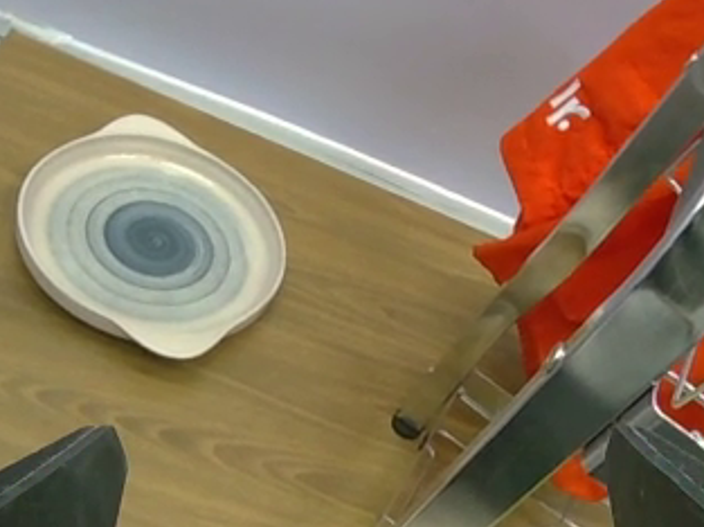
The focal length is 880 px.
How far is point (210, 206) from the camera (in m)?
0.671
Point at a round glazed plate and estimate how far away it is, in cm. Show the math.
Pixel: (149, 237)
Edge pixels: (38, 163), (258, 313)
Apparent size = √((258 − 38)² + (313 − 163)²) = 266 px
True size ≈ 18.3 cm
Depth = focal length × true size ÷ apparent size = 880 × 18.3 ÷ 266 = 60.5 cm
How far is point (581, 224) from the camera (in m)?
0.416
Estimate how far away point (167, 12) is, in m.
0.726
